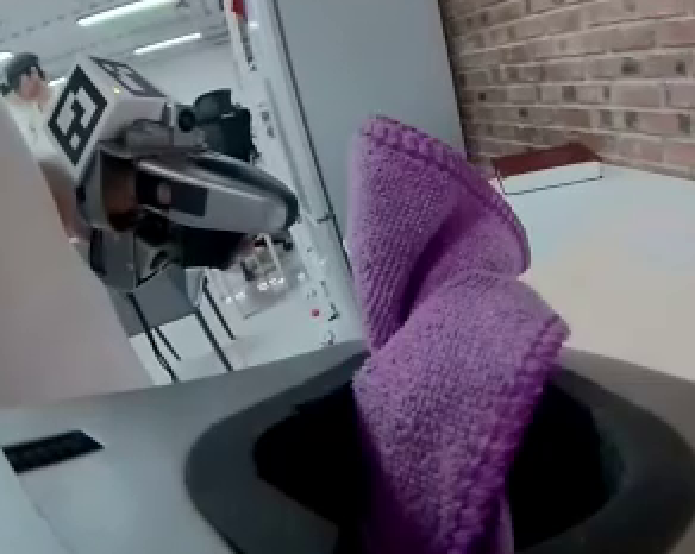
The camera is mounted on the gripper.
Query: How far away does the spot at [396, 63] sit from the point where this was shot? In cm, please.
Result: 95.1 cm or so.
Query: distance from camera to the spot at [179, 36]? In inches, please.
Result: 152.8 in from the camera.
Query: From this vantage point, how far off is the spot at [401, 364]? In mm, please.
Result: The depth is 74 mm.
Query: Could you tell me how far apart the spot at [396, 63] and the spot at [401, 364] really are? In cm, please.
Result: 110.3 cm
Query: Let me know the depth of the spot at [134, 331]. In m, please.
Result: About 1.370 m from the camera.
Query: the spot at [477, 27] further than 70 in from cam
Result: no
